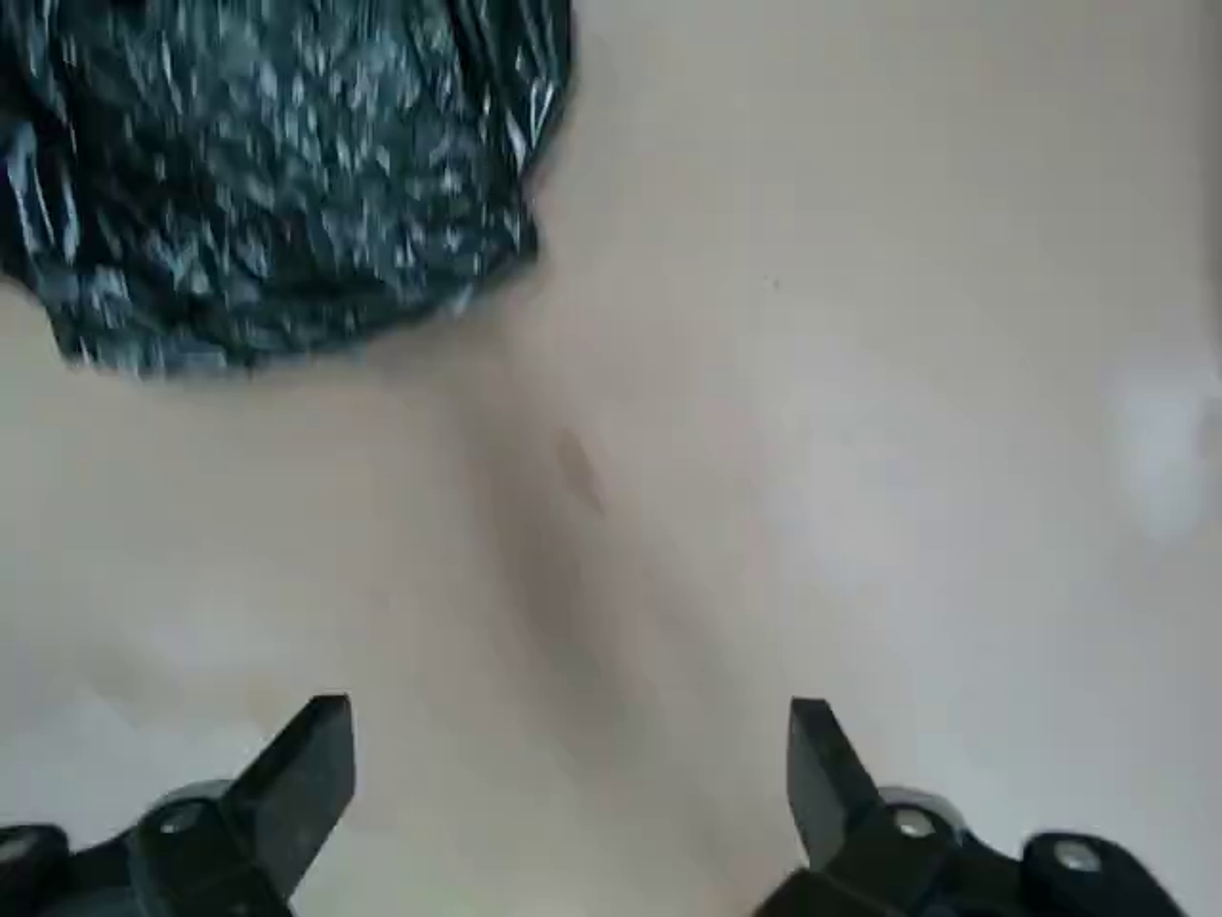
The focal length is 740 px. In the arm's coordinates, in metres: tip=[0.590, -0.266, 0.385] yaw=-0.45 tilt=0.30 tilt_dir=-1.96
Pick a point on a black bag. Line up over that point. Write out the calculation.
Black bag: pixel (249, 182)
Where the gripper would land: (599, 311)
Offset right in the picture ≈ -0.220 m
Offset up in the picture ≈ 0.087 m
Picture right, in the arm's axes = (cos(yaw), sin(yaw)) = (cos(-0.45), sin(-0.45)) = (0.900, -0.435)
Picture up, in the arm's axes = (-sin(yaw), cos(yaw)) = (0.435, 0.900)
Move = offset right × picture right + offset up × picture up = -0.220 × (0.900, -0.435) + 0.087 × (0.435, 0.900) = (-0.160, 0.174) m
New position = tip + move = (0.590, -0.266) + (-0.160, 0.174) = (0.430, -0.092) m
Length of the move = √((-0.160)² + 0.174²) = 0.236 m
Lined up to begin with (within 0.02 m)? 0.236 ≥ 0.02, so no
